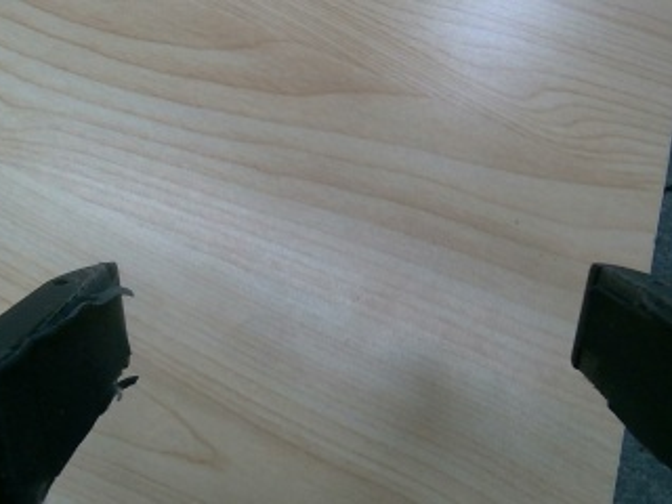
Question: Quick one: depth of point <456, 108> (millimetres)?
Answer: 163 millimetres

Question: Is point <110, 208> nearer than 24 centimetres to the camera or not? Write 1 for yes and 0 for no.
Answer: 1

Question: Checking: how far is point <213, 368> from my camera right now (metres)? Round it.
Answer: 0.12 metres

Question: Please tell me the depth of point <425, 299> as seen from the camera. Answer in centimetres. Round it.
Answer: 14 centimetres

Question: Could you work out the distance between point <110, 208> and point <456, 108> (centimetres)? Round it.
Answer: 12 centimetres

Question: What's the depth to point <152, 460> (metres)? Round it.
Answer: 0.11 metres

